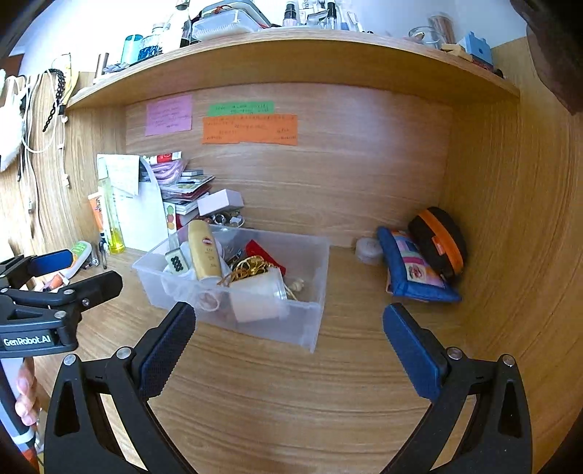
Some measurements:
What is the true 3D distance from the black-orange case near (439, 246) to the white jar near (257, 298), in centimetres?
27.8 centimetres
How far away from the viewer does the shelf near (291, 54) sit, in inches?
8.2 inches
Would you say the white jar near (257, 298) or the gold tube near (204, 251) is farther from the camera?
the gold tube
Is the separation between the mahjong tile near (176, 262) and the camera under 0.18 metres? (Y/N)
N
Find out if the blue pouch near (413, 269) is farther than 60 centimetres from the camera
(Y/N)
N
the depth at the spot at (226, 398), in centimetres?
18.3 centimetres
